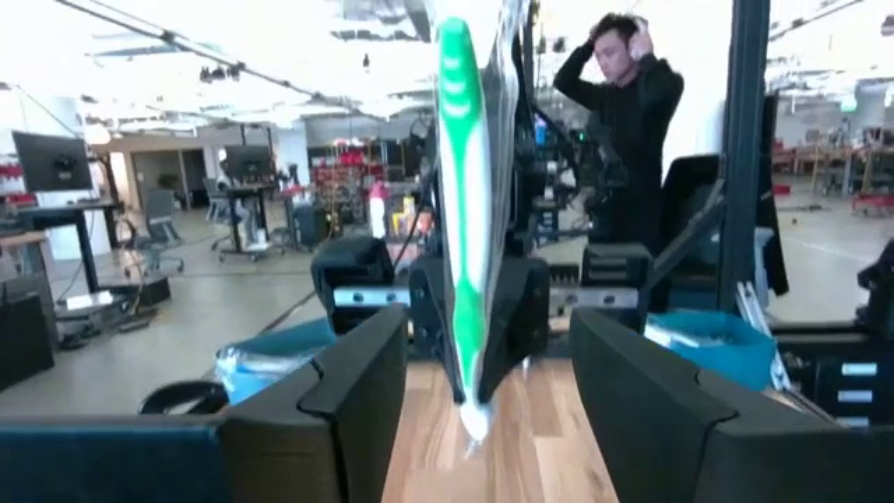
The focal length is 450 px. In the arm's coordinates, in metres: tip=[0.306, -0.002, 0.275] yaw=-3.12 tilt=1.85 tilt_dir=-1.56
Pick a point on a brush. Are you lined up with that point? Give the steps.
Brush: pixel (461, 210)
Going straight down, the gripper lands at: (491, 333)
Error right in the picture: about -0.006 m
Error up in the picture: about 0.022 m
Picture right, in the arm's axes = (cos(yaw), sin(yaw)) = (cos(-3.12), sin(-3.12)) = (-1.000, -0.022)
Picture up, in the arm's axes = (-sin(yaw), cos(yaw)) = (0.022, -1.000)
Move = error right * picture right + error up * picture up = -0.006 * (-1.000, -0.022) + 0.022 * (0.022, -1.000) = (0.006, -0.022) m
Goal = tip + move = (0.306, -0.002) + (0.006, -0.022) = (0.312, -0.024) m
Length of the move = sqrt(0.006^2 + (-0.022)^2) = 0.023 m
Lined up (within 0.02 m)? 0.023 >= 0.02, so no
